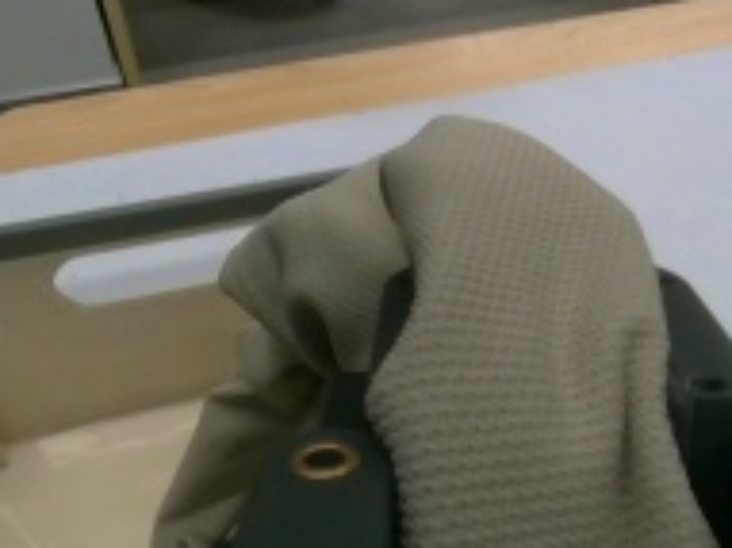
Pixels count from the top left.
Q1. Which of these is closer to the viewer: the surface at (x=170, y=55) or the surface at (x=553, y=327)?
A: the surface at (x=553, y=327)
B: the surface at (x=170, y=55)
A1. A: the surface at (x=553, y=327)

Q2. Which of these is closer to the viewer: the surface at (x=116, y=411) or the surface at (x=128, y=128)?
A: the surface at (x=128, y=128)
B: the surface at (x=116, y=411)
A2. B: the surface at (x=116, y=411)

Q3. Which of these is closer to the viewer: the surface at (x=116, y=270) or the surface at (x=730, y=220)?
A: the surface at (x=730, y=220)
B: the surface at (x=116, y=270)
A3. B: the surface at (x=116, y=270)

Q4. How far into the scene is the surface at (x=151, y=492), counting from the camera?
A: 30.0 centimeters
B: 51.4 centimeters
A4. A: 30.0 centimeters

Q5. Please estimate how far the surface at (x=170, y=55) lies from the surface at (x=151, y=492).
A: 95.9 centimeters
B: 153.2 centimeters
A5. B: 153.2 centimeters

